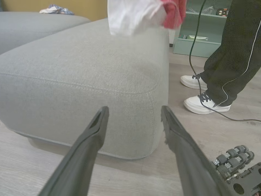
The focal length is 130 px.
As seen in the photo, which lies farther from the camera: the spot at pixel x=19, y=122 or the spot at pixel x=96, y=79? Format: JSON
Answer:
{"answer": "spot at pixel x=19, y=122"}
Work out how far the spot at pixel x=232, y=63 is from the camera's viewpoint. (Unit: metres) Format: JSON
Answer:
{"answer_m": 0.571}
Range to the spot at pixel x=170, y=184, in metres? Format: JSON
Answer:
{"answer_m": 0.451}
